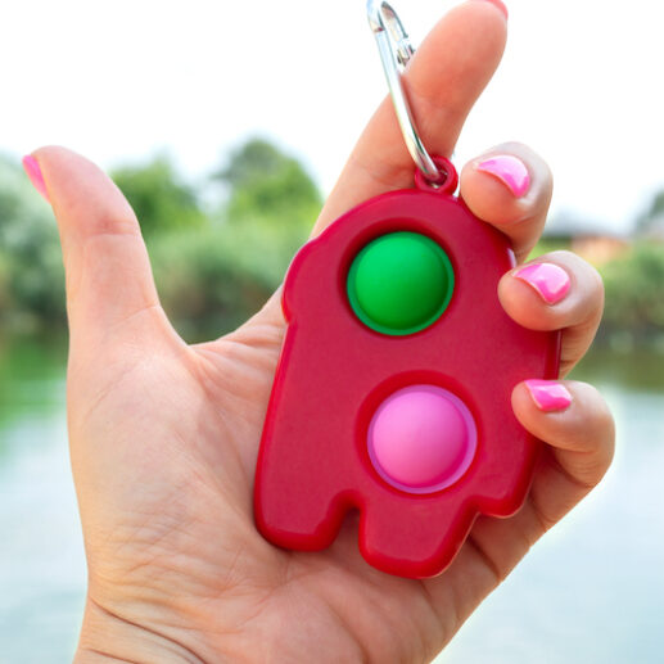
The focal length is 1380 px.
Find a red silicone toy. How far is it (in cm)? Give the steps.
Pixel: (397, 393)
Edge pixels: (370, 563), (439, 162)
Size in the image = sqrt((439 - 370)^2 + (563 - 162)^2) = 407 px
Real size ≈ 10.0 cm
Distance = focal length * real size / size in the image = 1380 * 10.0 / 407 = 33.9 cm
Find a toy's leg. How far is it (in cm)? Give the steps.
Pixel: (410, 537)
Edge pixels: (361, 533), (464, 540)
Size in the image = sqrt((464 - 361)^2 + (540 - 533)^2) = 103 px
Real size ≈ 2.5 cm
Distance = focal length * real size / size in the image = 1380 * 2.5 / 103 = 33.5 cm
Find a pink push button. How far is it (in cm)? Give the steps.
Pixel: (421, 439)
Edge pixels: (375, 469), (468, 409)
Size in the image = sqrt((468 - 375)^2 + (469 - 409)^2) = 111 px
Real size ≈ 2.7 cm
Distance = focal length * real size / size in the image = 1380 * 2.7 / 111 = 33.6 cm
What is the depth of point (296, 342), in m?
0.348
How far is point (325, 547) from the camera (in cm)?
35.0
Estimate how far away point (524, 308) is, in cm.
32.8
